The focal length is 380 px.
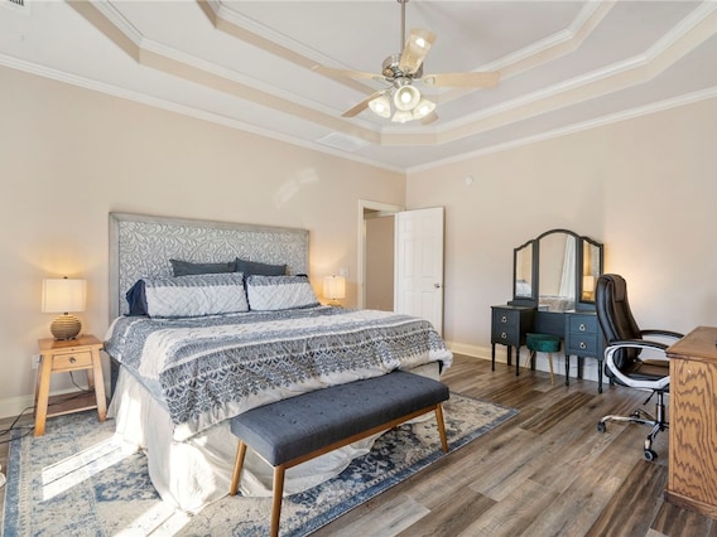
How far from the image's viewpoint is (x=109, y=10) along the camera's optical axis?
2621mm

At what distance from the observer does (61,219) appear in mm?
3162

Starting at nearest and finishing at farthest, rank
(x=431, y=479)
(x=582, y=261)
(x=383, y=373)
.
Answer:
(x=431, y=479), (x=383, y=373), (x=582, y=261)

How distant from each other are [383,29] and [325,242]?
2.58 metres

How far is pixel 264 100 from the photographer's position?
3.72 meters

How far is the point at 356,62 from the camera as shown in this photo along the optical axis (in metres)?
3.36

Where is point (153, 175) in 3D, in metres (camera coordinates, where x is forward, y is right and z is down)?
(3.62, -1.93, -0.88)

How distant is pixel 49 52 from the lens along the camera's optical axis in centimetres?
284

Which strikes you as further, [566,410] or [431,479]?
[566,410]

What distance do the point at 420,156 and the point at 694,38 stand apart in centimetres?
305

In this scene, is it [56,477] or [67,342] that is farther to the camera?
[67,342]

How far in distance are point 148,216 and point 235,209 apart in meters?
0.85

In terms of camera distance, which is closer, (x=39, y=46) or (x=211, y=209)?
(x=39, y=46)

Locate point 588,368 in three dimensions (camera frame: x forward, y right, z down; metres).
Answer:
(3.94, 2.47, 1.08)

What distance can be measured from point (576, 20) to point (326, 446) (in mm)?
3331

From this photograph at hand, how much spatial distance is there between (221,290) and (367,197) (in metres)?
2.73

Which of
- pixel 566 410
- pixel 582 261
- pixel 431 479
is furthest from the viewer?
pixel 582 261

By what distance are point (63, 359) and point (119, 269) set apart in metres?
0.91

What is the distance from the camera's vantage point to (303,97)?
12.8 feet

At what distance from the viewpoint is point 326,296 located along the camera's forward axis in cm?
461

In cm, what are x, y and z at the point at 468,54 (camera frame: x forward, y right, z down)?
(321, 95, -184)

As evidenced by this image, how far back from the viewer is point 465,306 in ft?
16.6

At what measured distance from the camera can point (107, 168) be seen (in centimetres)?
337
